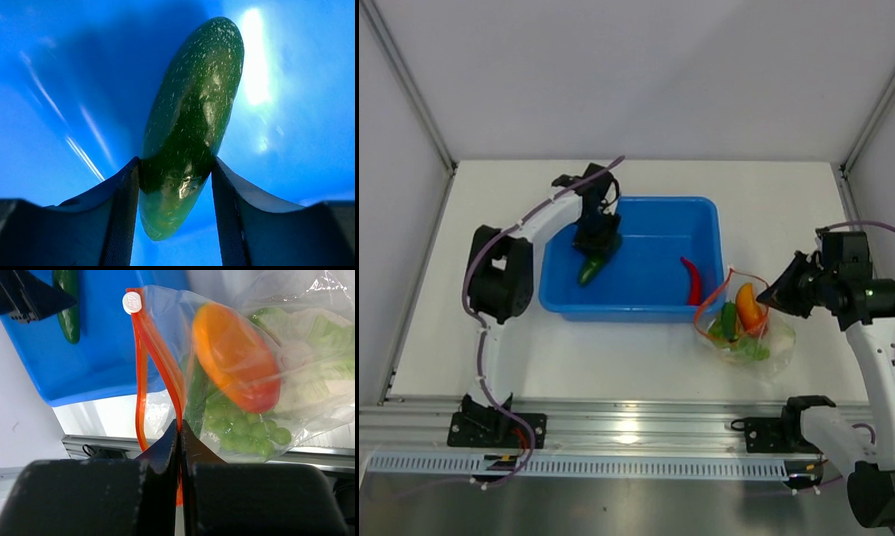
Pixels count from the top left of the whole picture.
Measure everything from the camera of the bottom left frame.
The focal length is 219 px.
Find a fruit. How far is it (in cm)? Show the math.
Location: (236, 359)
Edges: (211, 379), (260, 337)
Apparent span = sqrt((260 - 211)**2 + (379 - 337)**2) = 65 px
True span ~ 6.0 cm
Depth = focal length * true span / apparent span = 219 * 6.0 / 65 = 20.2 cm
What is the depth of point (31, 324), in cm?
44.7
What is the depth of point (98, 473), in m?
0.03
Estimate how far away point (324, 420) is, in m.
0.22
